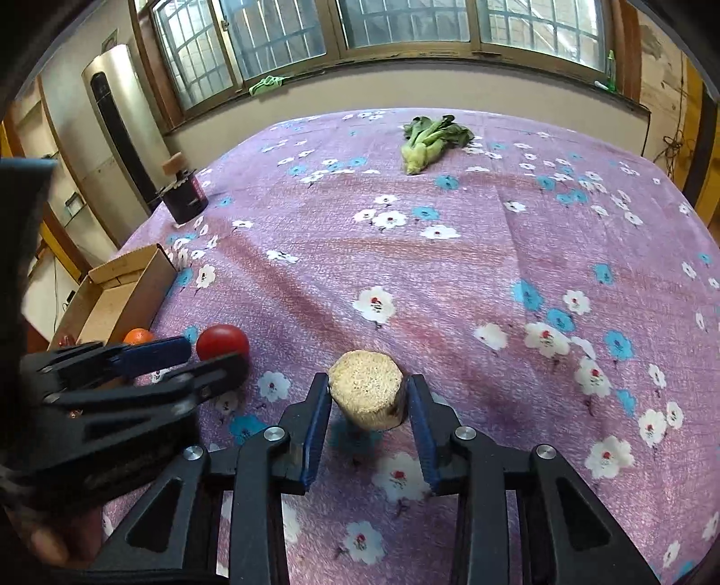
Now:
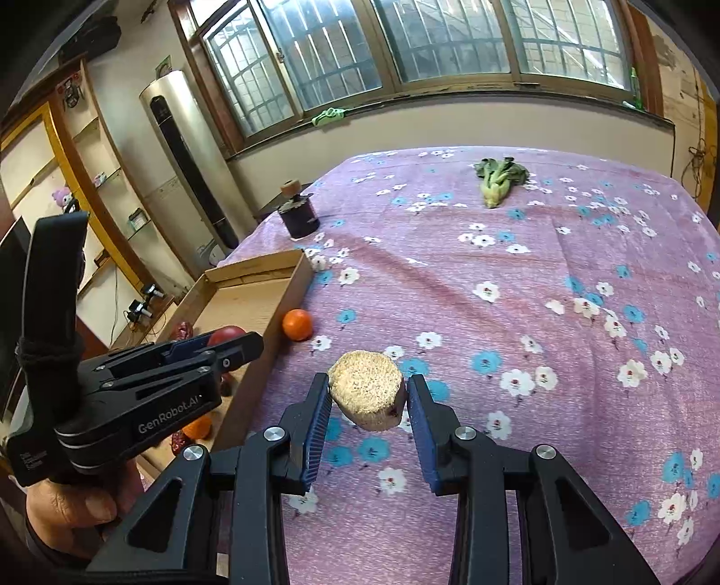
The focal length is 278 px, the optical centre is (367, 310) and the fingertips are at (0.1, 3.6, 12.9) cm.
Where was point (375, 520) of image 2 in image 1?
out of view
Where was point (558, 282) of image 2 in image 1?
[501, 291]
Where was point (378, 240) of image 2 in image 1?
[249, 225]
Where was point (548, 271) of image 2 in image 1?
[485, 270]
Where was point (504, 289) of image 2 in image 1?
[403, 301]
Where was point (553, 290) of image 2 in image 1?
[490, 306]
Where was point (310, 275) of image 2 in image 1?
[170, 275]
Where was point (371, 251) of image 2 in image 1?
[234, 240]
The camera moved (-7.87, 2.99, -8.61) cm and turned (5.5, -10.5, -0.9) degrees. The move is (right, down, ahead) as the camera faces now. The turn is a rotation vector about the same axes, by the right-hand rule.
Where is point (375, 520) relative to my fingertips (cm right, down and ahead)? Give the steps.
Same point in image 1: out of view, so can't triangulate
Estimated depth ~ 14.2 cm
Right of the camera ~ 0.5 cm
Down from the camera ~ 13.6 cm
From the fingertips = (right, down, depth) - fingertips = (0.5, 13.6, 14.2) - (0.1, 3.6, 12.9) = (0.4, 10.0, 1.3) cm
If I closed now, would that point be between the fingertips? no
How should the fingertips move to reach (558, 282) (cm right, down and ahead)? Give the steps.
Same point in image 1: (501, 291)
Lens distortion: too large to triangulate
Estimated depth ~ 21.5 cm
Right of the camera ~ 18.0 cm
Down from the camera ~ -2.6 cm
From the fingertips = (right, down, depth) - fingertips = (18.0, -2.6, 21.5) - (0.1, 3.6, 12.9) = (17.9, -6.2, 8.6) cm
If I closed now, would that point be between the fingertips? no
